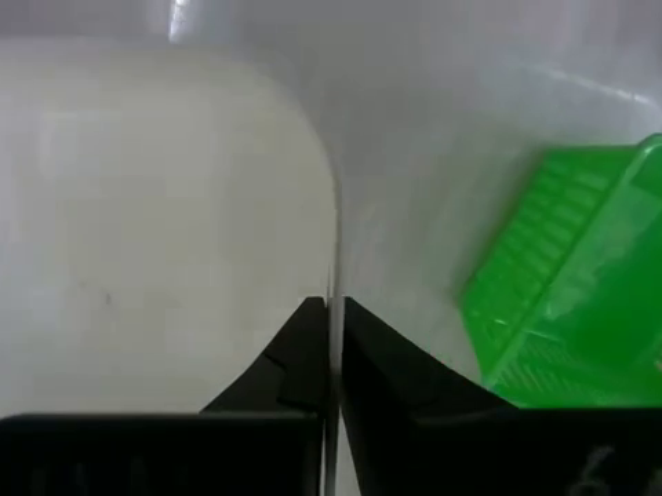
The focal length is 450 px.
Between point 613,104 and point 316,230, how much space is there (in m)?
0.15

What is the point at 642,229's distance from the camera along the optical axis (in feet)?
0.76

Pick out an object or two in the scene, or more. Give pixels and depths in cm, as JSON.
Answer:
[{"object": "white basket", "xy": [91, 221], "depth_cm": 18.9}]

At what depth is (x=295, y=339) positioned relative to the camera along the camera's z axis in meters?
0.08

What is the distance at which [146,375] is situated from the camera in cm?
22.4

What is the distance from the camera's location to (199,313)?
21.6 cm

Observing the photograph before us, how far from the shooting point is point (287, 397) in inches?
2.39

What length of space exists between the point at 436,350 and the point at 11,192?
0.716 feet

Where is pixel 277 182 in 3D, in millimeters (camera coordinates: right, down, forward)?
(-24, -29, 198)

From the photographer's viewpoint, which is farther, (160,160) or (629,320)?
(629,320)

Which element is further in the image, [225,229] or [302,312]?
[225,229]

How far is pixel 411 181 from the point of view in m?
0.21

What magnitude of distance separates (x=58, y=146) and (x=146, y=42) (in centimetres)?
5.6

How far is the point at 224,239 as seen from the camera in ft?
0.67

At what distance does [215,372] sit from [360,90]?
155 mm

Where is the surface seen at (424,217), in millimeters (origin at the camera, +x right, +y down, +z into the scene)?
(43, -15, 217)

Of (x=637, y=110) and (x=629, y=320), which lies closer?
(x=637, y=110)

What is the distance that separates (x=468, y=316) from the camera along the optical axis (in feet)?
0.69
